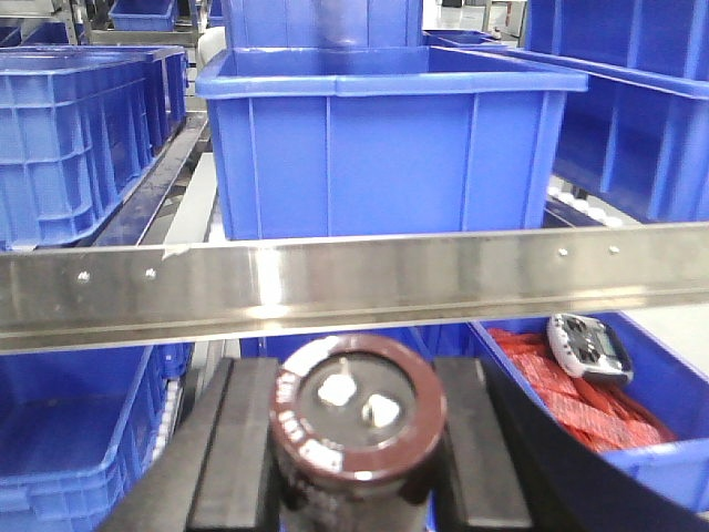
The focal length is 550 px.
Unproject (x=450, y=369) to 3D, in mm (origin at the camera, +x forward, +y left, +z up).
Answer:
(107, -19, -24)

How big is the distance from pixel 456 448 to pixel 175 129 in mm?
1065

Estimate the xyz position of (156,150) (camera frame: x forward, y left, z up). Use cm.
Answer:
(90.9, 32.7, 15.9)

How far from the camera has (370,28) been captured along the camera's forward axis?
944mm

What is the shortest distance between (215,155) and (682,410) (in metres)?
0.948

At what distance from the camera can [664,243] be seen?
22.86 inches

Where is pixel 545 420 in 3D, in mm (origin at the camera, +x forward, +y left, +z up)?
(90, -31, -29)

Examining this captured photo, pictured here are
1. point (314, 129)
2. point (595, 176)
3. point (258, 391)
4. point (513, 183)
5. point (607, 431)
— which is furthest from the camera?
point (607, 431)

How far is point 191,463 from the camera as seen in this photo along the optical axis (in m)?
0.081

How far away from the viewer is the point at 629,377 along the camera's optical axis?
1011mm

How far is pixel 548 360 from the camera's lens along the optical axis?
1.075 m

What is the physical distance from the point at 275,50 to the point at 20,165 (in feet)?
1.667

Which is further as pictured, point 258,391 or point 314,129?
point 314,129

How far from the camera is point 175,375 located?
1.099m

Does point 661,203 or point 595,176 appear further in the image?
point 595,176

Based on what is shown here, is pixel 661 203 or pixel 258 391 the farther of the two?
pixel 661 203

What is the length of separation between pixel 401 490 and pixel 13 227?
560mm

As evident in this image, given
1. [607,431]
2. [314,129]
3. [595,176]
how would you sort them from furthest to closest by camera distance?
[607,431]
[595,176]
[314,129]

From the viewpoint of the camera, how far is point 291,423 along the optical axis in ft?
0.295

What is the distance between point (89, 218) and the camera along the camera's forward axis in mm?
567

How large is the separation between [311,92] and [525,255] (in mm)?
267

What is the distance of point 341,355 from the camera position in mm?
103

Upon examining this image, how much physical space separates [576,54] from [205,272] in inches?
25.18
